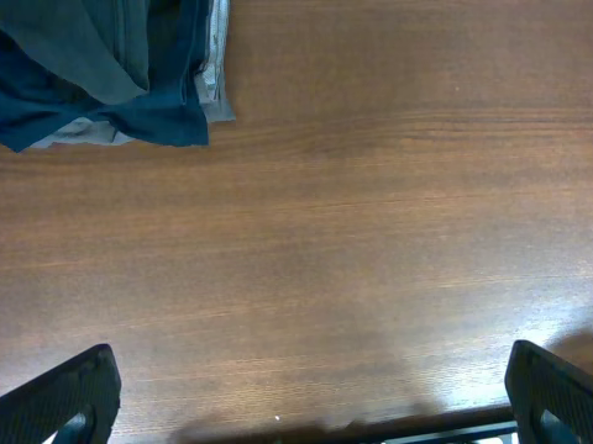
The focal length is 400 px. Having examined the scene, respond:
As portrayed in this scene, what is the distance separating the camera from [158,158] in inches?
17.81

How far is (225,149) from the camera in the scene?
1.496ft

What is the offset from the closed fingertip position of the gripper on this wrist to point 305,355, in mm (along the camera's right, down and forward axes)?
(7, 115, 350)

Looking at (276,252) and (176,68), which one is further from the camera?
(276,252)

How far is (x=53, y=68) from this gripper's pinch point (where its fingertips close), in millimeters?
336

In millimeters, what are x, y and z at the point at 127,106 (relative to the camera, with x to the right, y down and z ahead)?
(-155, -106, 376)

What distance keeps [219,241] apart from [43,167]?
0.206 m

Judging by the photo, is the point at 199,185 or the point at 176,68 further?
the point at 199,185

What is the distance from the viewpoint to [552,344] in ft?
1.501

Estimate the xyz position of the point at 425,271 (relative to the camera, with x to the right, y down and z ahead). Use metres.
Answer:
(0.149, 0.058, 0.456)

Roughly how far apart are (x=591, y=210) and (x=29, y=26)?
59.6 cm

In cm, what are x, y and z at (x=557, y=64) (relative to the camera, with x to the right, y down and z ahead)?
(32.6, -19.6, 48.0)

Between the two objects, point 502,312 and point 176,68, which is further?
point 502,312

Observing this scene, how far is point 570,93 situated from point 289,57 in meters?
0.349

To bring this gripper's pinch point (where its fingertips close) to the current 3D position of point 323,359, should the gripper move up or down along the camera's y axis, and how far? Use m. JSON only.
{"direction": "down", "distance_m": 0.119}

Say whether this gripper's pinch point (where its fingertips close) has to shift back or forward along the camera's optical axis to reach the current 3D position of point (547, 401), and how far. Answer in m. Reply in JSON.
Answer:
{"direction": "back", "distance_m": 0.018}

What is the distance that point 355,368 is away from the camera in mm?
446

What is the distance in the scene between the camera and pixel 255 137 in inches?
18.04

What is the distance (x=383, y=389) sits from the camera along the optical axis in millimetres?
446

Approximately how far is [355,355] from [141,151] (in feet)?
1.082

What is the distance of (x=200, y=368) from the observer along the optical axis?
440 millimetres

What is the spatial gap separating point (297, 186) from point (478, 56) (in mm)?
276

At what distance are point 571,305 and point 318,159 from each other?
350 mm

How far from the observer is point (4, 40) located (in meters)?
0.366

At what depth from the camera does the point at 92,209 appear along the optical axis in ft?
1.462
